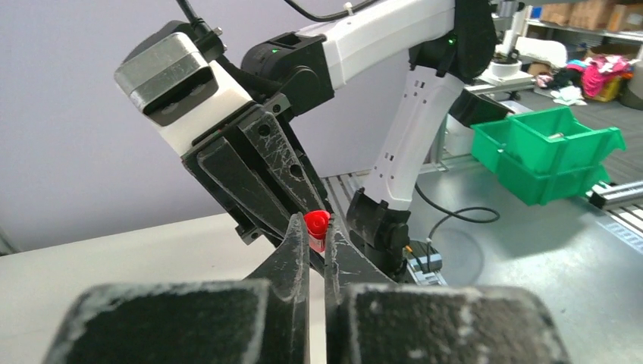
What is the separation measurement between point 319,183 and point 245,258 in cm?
40.9

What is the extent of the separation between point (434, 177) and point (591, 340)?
1.401 ft

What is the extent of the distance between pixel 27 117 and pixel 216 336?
0.799 metres

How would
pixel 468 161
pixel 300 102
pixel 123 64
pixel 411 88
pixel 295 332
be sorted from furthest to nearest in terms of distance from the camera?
pixel 468 161
pixel 411 88
pixel 300 102
pixel 123 64
pixel 295 332

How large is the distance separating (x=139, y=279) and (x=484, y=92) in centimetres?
123.0

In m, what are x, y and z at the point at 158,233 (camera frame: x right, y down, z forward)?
(-0.354, 0.108, 0.696)

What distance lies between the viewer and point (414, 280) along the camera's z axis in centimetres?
53.1

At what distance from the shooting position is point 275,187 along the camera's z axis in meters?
0.210

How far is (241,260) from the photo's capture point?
609mm

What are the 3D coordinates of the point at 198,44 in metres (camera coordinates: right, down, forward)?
(-0.065, -0.072, 0.168)

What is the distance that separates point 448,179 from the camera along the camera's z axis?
2.542ft

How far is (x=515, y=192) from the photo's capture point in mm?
698

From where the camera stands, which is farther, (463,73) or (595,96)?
(595,96)

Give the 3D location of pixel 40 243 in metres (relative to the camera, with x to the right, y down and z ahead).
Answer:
(-0.642, 0.138, 0.732)

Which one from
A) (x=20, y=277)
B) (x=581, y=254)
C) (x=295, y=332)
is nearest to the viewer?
(x=295, y=332)

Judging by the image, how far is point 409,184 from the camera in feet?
1.512

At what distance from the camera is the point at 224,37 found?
2.008 ft

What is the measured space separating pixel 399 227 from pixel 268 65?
0.970 feet

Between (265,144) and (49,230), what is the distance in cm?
78.9

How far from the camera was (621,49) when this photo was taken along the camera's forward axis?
2711mm

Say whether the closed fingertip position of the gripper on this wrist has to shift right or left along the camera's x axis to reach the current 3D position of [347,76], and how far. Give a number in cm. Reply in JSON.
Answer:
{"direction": "right", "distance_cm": 2.6}

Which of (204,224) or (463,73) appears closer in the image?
(463,73)

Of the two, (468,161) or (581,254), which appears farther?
(468,161)

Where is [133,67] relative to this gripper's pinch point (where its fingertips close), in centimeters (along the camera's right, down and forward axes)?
(-9.0, -7.3, 0.6)

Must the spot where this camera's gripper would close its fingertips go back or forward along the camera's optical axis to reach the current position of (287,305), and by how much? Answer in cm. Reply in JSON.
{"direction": "back", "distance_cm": 10.6}

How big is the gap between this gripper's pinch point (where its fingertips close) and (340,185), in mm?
638

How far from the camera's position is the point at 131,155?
0.681 m
